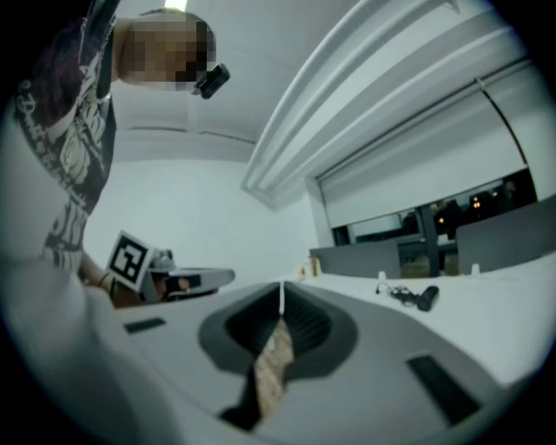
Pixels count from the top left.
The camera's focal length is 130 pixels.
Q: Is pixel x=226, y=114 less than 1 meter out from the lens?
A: no
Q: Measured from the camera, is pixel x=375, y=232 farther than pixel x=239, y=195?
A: no
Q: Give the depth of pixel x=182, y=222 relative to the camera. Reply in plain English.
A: Roughly 1.44 meters.
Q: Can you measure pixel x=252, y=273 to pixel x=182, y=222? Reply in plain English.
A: That's roughly 1.12 meters.
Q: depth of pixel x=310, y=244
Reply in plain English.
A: Roughly 1.40 meters from the viewpoint.
